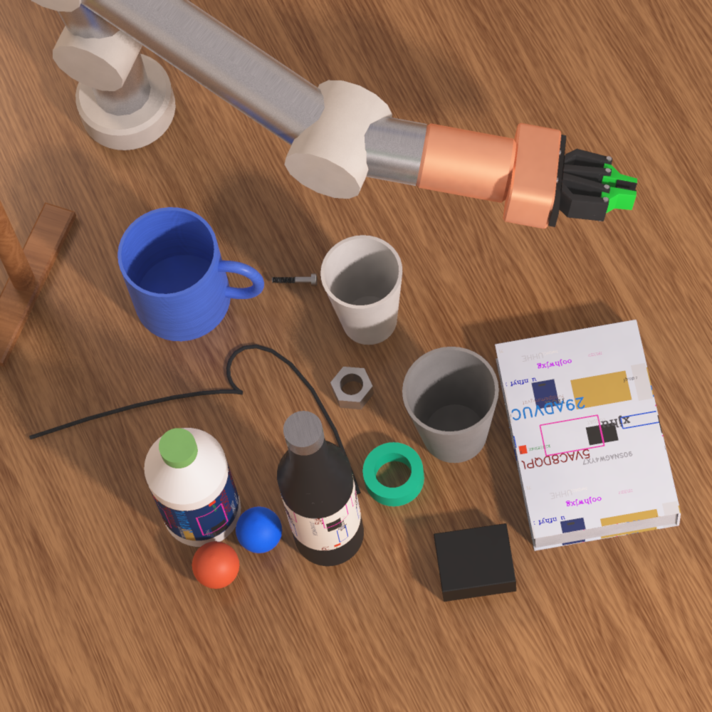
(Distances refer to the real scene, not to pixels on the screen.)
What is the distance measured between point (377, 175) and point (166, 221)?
8.50 inches

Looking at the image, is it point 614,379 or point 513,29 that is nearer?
point 614,379

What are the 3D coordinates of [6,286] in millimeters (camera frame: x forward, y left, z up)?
(2138, 314, 62)

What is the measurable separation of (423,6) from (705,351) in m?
0.437

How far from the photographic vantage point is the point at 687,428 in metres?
2.044

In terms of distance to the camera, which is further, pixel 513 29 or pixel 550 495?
pixel 513 29

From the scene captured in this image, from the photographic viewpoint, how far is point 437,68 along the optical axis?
7.253 feet

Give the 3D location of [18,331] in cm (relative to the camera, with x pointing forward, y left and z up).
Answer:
(212.1, 30.1, 2.2)

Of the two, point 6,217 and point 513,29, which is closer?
point 6,217

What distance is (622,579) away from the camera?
78.44 inches

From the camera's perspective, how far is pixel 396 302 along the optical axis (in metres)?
2.044

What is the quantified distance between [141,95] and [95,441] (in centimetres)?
32.4

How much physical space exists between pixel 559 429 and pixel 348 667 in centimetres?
26.9

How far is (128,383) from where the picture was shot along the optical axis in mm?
2102

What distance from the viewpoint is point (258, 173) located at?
2180 mm

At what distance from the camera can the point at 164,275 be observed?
7.018 feet

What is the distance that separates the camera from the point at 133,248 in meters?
2.088
